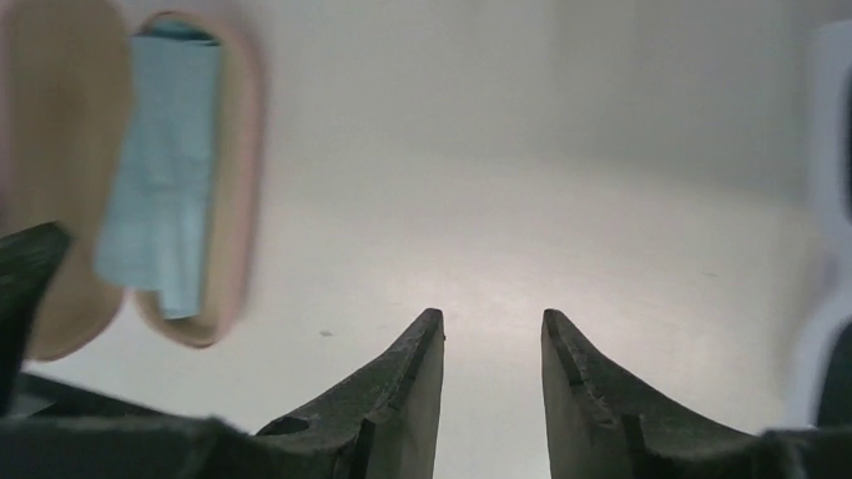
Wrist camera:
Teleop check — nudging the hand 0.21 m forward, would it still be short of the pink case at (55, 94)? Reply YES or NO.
NO
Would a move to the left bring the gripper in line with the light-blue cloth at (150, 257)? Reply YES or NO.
YES
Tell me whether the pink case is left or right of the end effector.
Left
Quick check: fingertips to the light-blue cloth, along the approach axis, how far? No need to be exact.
About 0.09 m
